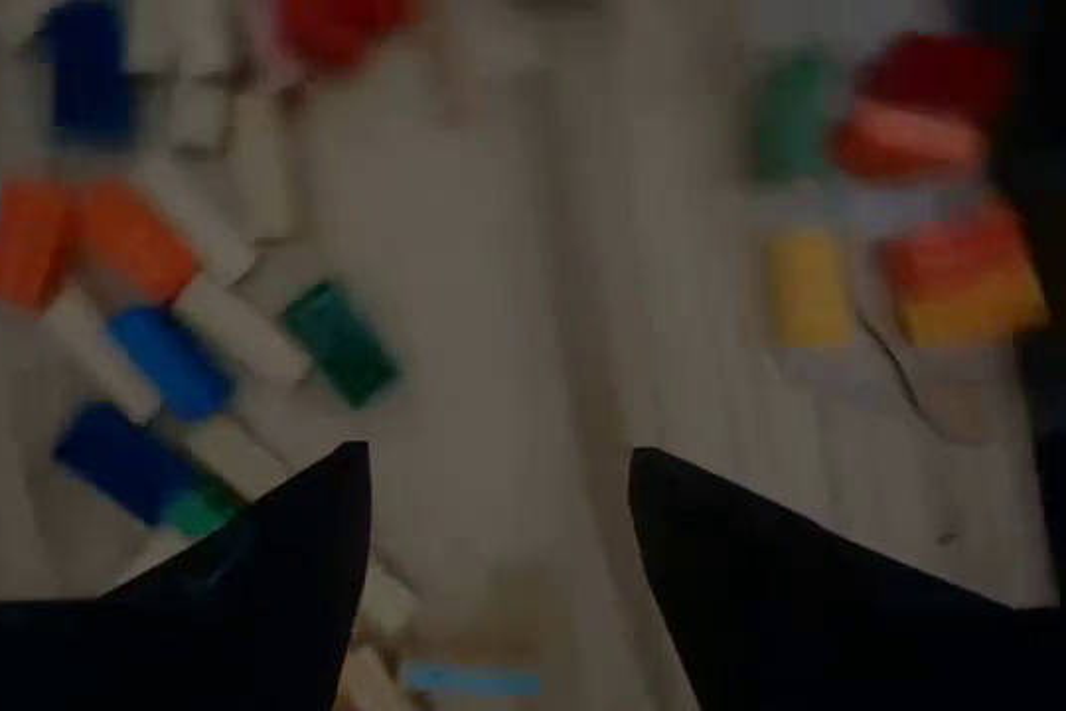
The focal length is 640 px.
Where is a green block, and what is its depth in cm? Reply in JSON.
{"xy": [342, 344], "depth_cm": 33.3}
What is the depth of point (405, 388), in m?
0.35
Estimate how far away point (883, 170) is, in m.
0.35
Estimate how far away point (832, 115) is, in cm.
34.9
